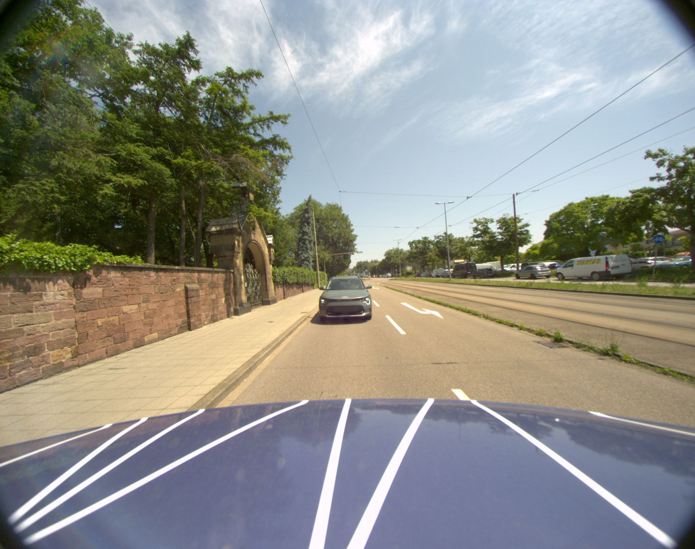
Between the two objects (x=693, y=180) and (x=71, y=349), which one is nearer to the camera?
(x=71, y=349)

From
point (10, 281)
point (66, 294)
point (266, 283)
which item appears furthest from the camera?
point (266, 283)

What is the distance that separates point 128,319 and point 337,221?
4646 cm

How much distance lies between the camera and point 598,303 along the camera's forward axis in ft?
31.7

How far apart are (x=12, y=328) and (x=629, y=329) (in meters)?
12.2

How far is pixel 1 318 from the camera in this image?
3.48m

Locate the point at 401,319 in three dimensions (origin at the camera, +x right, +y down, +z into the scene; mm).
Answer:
(1996, 1585, 9217)

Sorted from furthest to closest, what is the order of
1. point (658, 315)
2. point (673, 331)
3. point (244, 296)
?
point (244, 296)
point (658, 315)
point (673, 331)

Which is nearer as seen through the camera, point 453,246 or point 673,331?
point 673,331

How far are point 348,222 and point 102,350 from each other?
158ft

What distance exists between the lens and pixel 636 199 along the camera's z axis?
19.2m

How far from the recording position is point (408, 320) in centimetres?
902

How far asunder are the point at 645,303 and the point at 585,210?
51.5m

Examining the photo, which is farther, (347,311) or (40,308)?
(347,311)

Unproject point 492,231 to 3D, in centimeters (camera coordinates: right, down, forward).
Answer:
(2203, -701, 3751)

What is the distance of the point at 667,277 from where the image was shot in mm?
16243

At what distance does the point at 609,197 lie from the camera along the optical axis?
1746 inches

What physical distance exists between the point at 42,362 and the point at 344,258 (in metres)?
49.6

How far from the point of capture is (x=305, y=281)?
24396 millimetres

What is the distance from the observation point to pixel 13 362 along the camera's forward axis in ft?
11.7

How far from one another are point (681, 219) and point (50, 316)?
29.2 metres

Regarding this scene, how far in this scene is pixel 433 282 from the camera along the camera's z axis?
33.4 metres

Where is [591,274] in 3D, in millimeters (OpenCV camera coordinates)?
(19234, -251, 19361)
